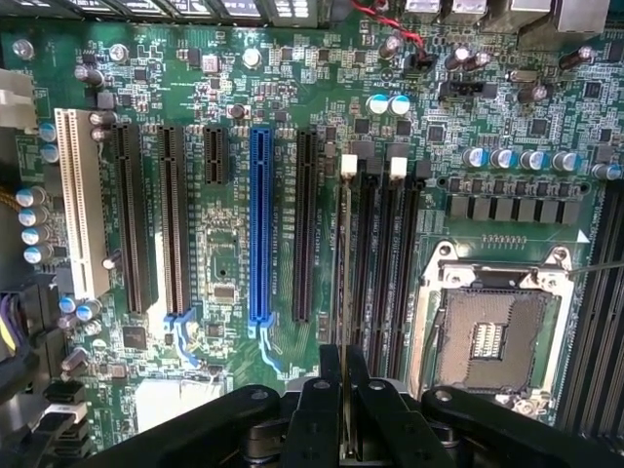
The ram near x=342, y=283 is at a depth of 0.187 m.
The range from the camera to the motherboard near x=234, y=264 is 0.190 m.
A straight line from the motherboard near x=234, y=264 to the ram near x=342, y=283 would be 0.054 m long.
